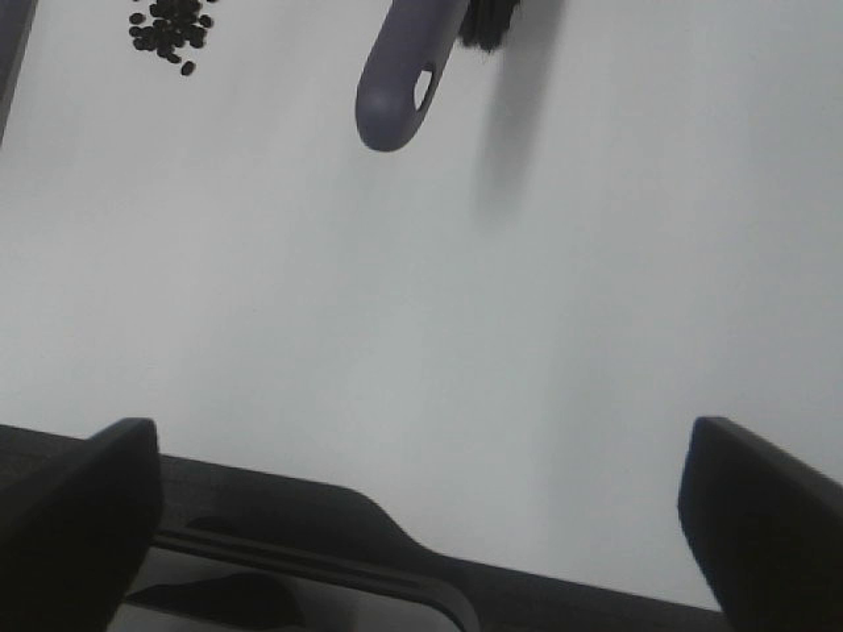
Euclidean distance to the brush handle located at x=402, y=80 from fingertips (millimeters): 185
